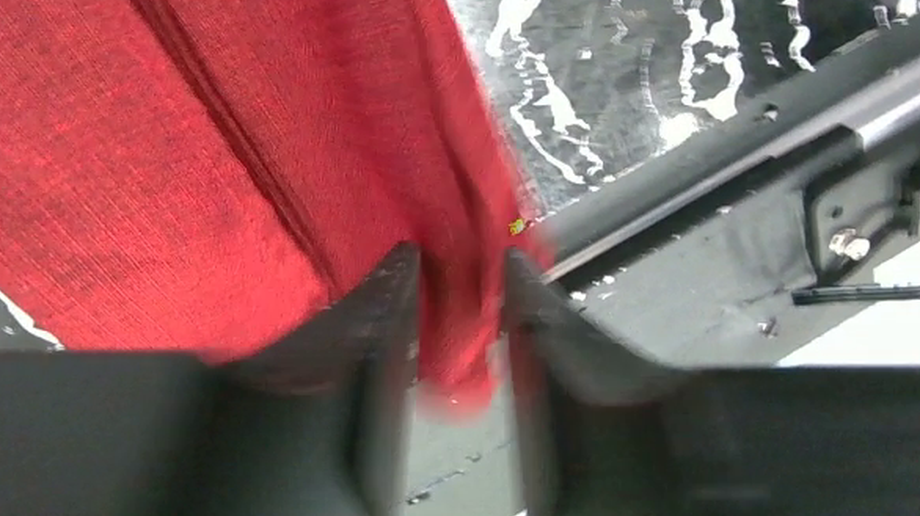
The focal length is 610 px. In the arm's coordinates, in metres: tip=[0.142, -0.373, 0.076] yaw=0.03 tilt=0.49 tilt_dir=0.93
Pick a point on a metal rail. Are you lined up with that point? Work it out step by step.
Metal rail: pixel (890, 112)
Going straight down, the gripper lands at: (403, 153)
Error right in the picture ~ 0.214 m
Error up in the picture ~ -0.006 m (measured parallel to the ground, though from here the point appears above the landing spot)
Picture right, in the arm's axes = (cos(yaw), sin(yaw)) = (cos(0.03), sin(0.03)) = (1.000, 0.030)
Picture up, in the arm's axes = (-sin(yaw), cos(yaw)) = (-0.030, 1.000)
Move = error right * picture right + error up * picture up = 0.214 * (1.000, 0.030) + (-0.006) * (-0.030, 1.000) = (0.214, 0.000) m
Goal = tip + move = (0.142, -0.373) + (0.214, 0.000) = (0.356, -0.373) m
Length of the move = sqrt(0.214**2 + 0.000**2) = 0.214 m
Lined up (within 0.02 m)? 0.214 >= 0.02, so no
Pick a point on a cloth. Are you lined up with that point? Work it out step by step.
Cloth: pixel (200, 80)
Going straight down, the gripper lands at: (403, 153)
Error right in the picture ~ -0.055 m
Error up in the picture ~ 0.035 m
Picture right, in the arm's axes = (cos(yaw), sin(yaw)) = (cos(0.03), sin(0.03)) = (1.000, 0.030)
Picture up, in the arm's axes = (-sin(yaw), cos(yaw)) = (-0.030, 1.000)
Move = error right * picture right + error up * picture up = -0.055 * (1.000, 0.030) + 0.035 * (-0.030, 1.000) = (-0.056, 0.033) m
Goal = tip + move = (0.142, -0.373) + (-0.056, 0.033) = (0.086, -0.340) m
Length of the move = sqrt((-0.056)**2 + 0.033**2) = 0.065 m
Lined up (within 0.02 m)? 0.065 >= 0.02, so no
